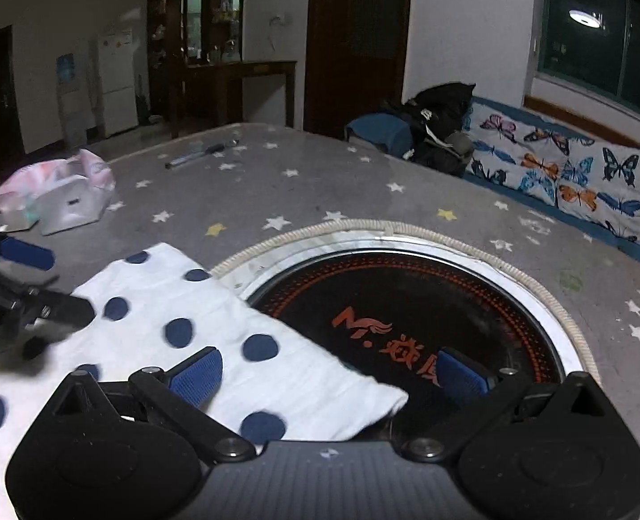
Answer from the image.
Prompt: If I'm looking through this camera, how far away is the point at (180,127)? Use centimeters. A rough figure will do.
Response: About 351cm.

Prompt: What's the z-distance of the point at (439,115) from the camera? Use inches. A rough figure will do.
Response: Roughly 61in.

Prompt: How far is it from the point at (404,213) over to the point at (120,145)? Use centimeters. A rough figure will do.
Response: Roughly 399cm in a straight line.

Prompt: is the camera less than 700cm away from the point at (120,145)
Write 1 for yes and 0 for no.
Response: 1

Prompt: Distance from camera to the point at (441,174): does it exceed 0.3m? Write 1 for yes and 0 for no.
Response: 1

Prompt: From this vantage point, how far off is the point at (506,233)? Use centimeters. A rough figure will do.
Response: Its depth is about 34cm.

